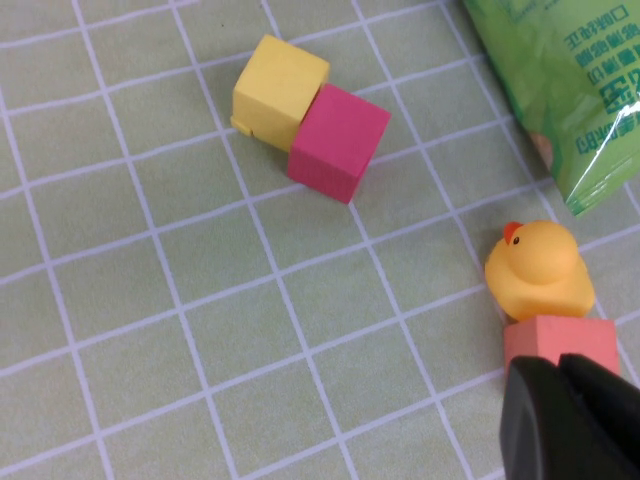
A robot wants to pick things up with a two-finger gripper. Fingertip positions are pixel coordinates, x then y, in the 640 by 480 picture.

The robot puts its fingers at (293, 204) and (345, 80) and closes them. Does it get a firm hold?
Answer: Yes

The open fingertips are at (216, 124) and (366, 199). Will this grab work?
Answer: Yes

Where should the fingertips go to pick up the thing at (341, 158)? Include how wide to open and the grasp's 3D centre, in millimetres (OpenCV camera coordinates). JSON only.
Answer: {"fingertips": [[273, 187], [338, 82]], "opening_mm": 72, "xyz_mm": [-5, -61, 315]}

